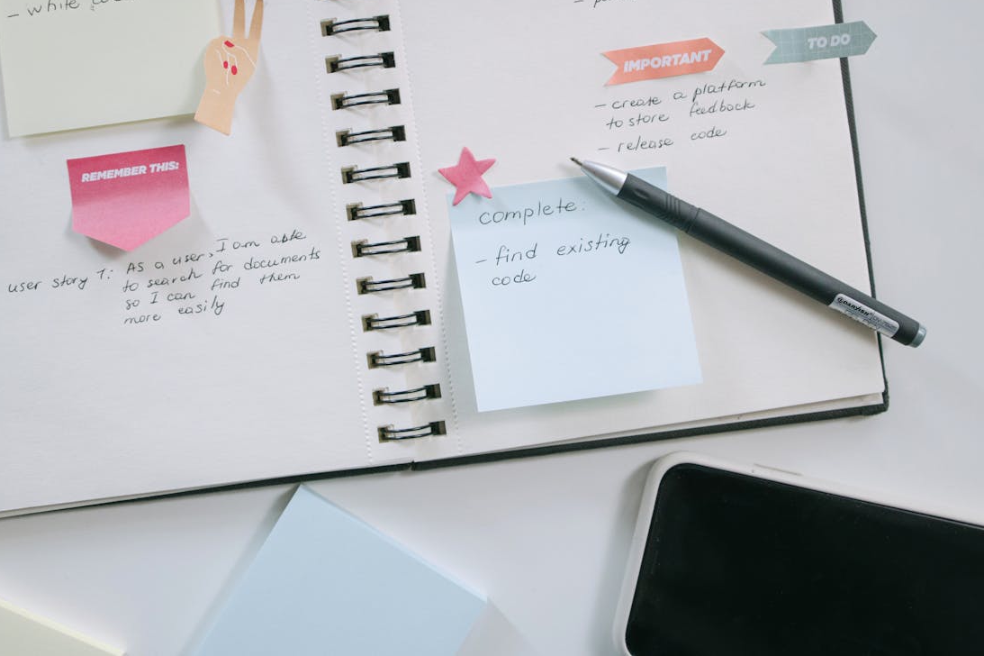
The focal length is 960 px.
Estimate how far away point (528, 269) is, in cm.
33.2
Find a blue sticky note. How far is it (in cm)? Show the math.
Pixel: (569, 295)
Edges: (452, 228), (699, 369)
Size in pixels = √((699 − 452)² + (369 − 228)²) = 284 px
Actual size ≈ 9.8 cm
Depth = focal length × actual size / size in pixels = 960 × 9.8 / 284 = 33.1 cm
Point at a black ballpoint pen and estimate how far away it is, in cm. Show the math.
Pixel: (754, 254)
Edges: (572, 158), (921, 338)
Size in pixels = √((921 − 572)² + (338 − 158)²) = 393 px
Actual size ≈ 13.4 cm
Depth = focal length × actual size / size in pixels = 960 × 13.4 / 393 = 32.7 cm
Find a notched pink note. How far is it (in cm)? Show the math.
Pixel: (663, 59)
Edges: (617, 67), (723, 51)
Size in pixels = √((723 − 617)² + (67 − 51)²) = 107 px
Actual size ≈ 3.7 cm
Depth = focal length × actual size / size in pixels = 960 × 3.7 / 107 = 33.2 cm
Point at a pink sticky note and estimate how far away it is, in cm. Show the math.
Pixel: (129, 195)
Edges: (71, 208), (186, 182)
Size in pixels = √((186 − 71)² + (208 − 182)²) = 118 px
Actual size ≈ 4.1 cm
Depth = focal length × actual size / size in pixels = 960 × 4.1 / 118 = 33.4 cm
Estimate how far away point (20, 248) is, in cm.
33.4
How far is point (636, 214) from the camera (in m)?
0.334
